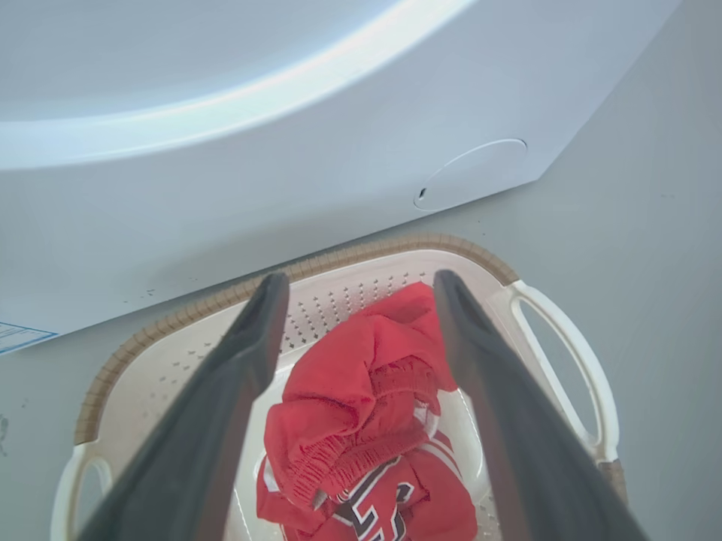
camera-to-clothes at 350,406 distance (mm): 266
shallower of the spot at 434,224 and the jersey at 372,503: jersey at 372,503
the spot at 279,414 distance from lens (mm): 269
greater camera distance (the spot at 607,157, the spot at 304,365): spot at 607,157
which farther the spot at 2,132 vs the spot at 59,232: spot at 59,232
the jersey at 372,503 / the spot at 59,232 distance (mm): 262
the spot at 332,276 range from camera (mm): 267
